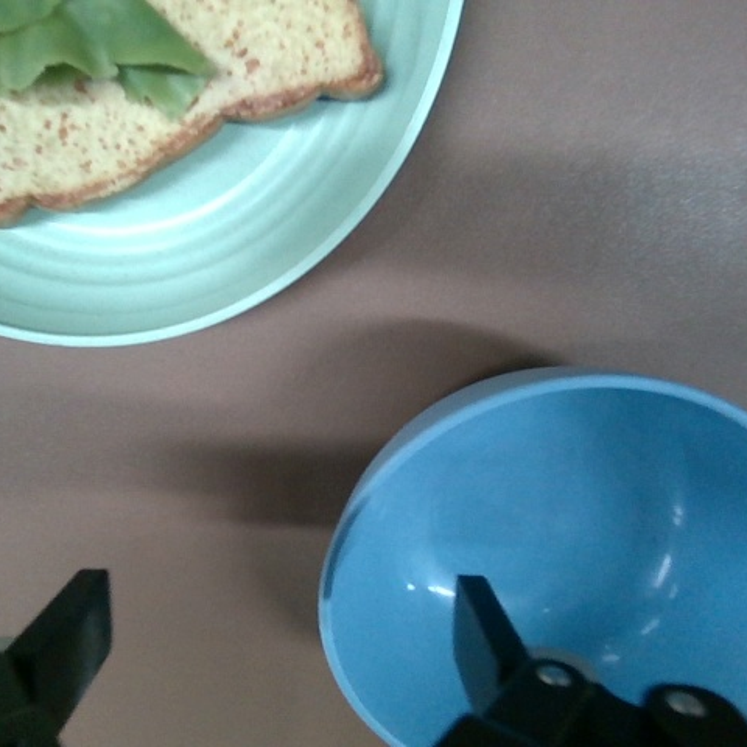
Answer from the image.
Input: For the gripper to line up with the blue bowl seen at column 632, row 514, what vertical move in the gripper's frame is needed, in mm?
Output: 15 millimetres up
Input: Tell me which way, left or right, the TCP should go for the blue bowl seen at column 632, row 514.
[A] left [B] right
Output: B
Input: Moving forward 78 millimetres along where it's aimed, does the hand stay short of the blue bowl seen at column 632, row 514?
[A] No [B] Yes
Output: A
